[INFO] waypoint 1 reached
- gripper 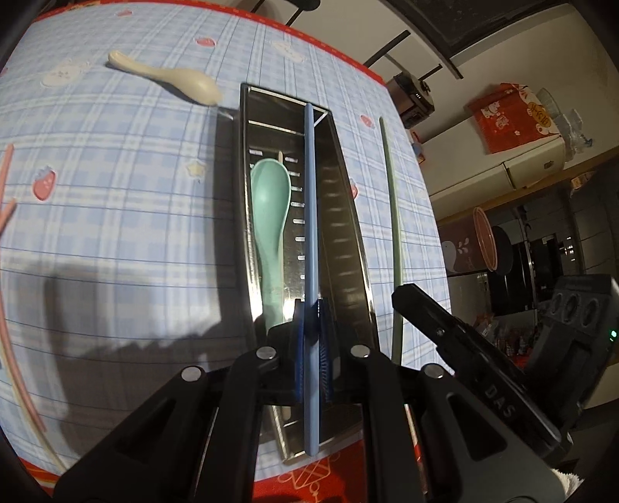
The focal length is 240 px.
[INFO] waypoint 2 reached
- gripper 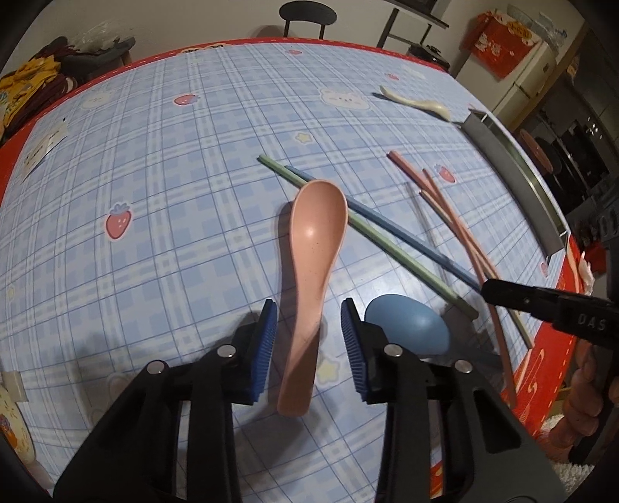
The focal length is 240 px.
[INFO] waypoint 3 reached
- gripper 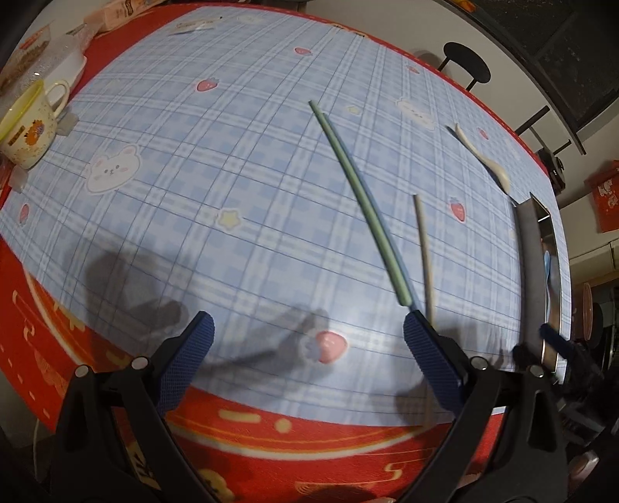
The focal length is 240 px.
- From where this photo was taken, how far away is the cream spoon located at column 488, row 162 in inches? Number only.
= 10.9
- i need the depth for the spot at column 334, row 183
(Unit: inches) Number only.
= 7.9
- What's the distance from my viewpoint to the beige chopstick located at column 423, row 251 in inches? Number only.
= 8.0
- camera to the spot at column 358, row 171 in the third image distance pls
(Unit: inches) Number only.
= 8.2
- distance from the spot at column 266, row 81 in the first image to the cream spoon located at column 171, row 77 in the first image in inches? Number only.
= 4.7
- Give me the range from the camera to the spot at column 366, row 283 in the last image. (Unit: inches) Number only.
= 7.1
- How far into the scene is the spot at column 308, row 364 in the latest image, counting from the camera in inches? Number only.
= 6.1
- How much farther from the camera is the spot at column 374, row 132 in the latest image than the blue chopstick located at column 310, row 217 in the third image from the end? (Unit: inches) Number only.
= 4.2
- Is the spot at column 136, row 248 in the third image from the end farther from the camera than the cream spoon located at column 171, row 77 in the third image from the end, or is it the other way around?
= cream spoon located at column 171, row 77 in the third image from the end
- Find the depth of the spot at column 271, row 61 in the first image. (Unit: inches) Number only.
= 9.8
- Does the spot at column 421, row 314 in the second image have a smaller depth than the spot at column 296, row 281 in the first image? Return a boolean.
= true
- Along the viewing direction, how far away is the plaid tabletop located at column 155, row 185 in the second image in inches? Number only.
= 6.0
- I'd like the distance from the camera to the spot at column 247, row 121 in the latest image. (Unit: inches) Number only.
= 7.9
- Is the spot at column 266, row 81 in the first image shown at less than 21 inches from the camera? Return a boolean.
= true
